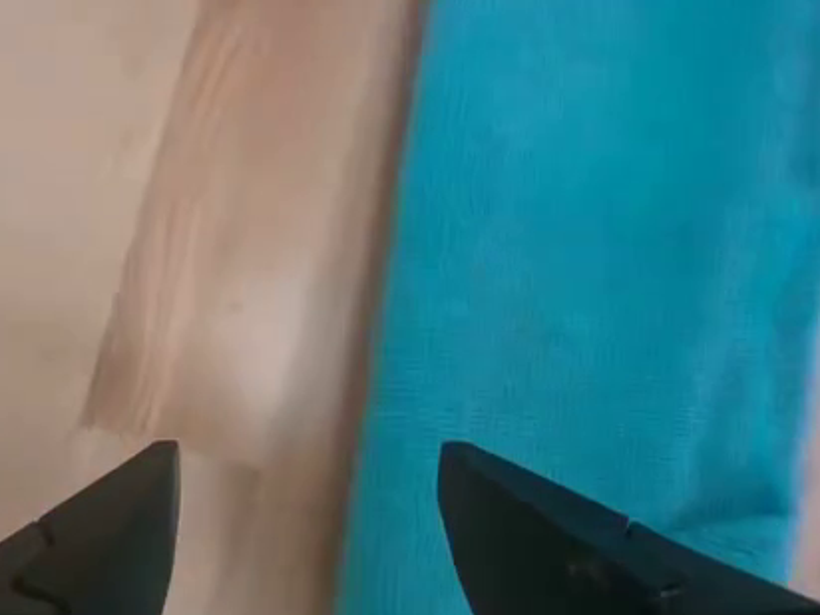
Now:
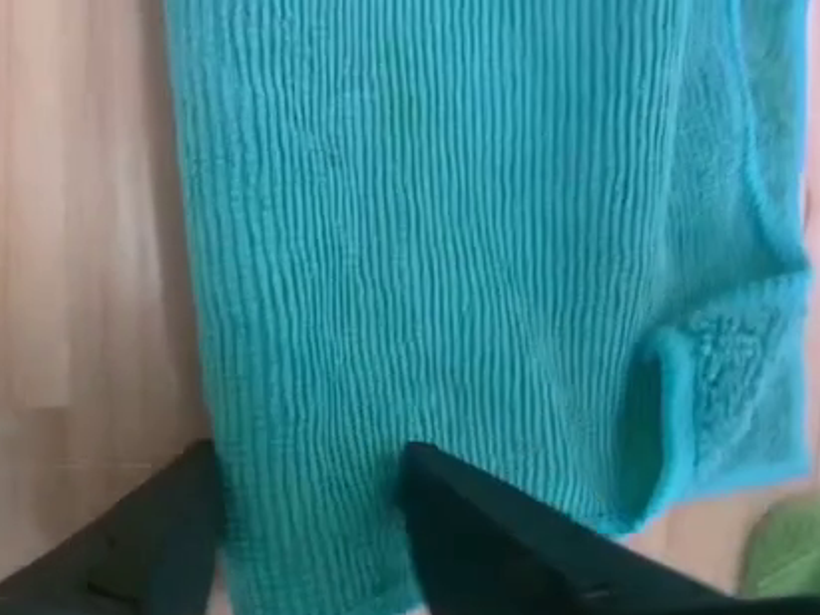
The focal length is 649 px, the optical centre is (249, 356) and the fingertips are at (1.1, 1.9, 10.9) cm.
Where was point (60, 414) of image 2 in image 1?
[255, 473]
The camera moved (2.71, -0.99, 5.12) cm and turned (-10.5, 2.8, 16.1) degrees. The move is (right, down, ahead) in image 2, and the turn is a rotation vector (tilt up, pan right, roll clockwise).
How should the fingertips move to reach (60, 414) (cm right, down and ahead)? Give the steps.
In image 1: (255, 473)
Lens distortion: small
With the camera's turn undone = (255, 473) rotated by (10.5, -2.8, -16.1) degrees = (239, 353)
Disparity in x = 239 - 60 = 179 px
Pixels from centre = 239 - 249 = -10 px
Depth = (focal length * move right - pixels from centre * move ahead) / disparity = (649 * 2.71 - (-10) * 5.12) / 179 = (1758.79 - (-51.2)) / 179 = 1809.99 / 179 = 10.1 cm
Right of the camera = (x - centre x) * depth / focal length = (60 - 249) * 10.1 / 649 = -2.9 cm
Down from the camera = (y - centre y) * depth / focal length = (414 - 356) * 10.1 / 649 = 0.9 cm
Offset = (right, down, depth) - fingertips = (-2.9, 0.9, 10.1) - (1.1, 1.9, 10.9) = (-4.0, -1.0, -0.8) cm
Between the fingers? maybe
